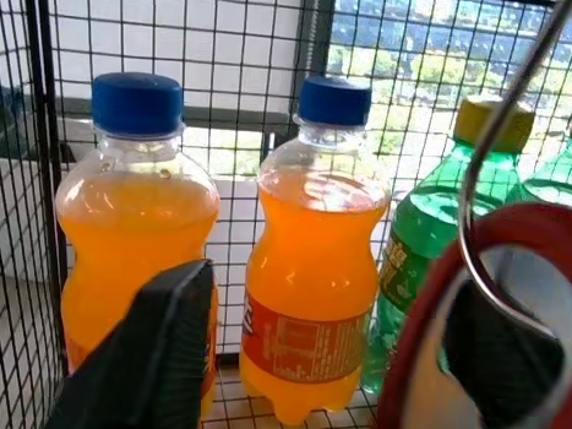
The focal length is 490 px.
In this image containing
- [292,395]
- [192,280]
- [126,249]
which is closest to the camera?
[192,280]

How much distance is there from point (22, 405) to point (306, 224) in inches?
6.32

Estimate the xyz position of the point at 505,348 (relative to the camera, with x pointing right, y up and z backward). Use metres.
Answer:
(0.035, -0.022, -0.077)

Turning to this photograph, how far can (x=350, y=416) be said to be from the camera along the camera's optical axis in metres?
0.25

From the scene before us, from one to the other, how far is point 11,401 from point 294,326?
0.14 m

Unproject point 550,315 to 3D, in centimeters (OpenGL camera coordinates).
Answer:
(3.8, -1.5, -7.0)

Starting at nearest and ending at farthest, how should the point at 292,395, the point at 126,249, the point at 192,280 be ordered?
1. the point at 192,280
2. the point at 126,249
3. the point at 292,395

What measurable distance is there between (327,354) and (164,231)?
0.312ft

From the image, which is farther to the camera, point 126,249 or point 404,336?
point 126,249

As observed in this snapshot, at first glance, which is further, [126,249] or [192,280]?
[126,249]

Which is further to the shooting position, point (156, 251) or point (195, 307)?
point (156, 251)

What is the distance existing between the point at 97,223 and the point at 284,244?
78 mm

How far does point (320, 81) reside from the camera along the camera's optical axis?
0.21 meters

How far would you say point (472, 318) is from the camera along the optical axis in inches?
3.34

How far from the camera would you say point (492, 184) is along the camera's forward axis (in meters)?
0.21

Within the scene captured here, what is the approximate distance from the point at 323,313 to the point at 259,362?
4.2 cm

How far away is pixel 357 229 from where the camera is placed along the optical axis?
0.692 ft

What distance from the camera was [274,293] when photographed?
0.693ft

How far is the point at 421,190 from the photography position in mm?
219

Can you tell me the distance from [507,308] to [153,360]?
0.174 ft

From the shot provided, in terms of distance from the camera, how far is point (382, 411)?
0.09m

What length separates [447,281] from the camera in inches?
3.52

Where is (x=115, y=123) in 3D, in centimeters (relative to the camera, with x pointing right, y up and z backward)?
(-5.5, 2.9, -15.7)
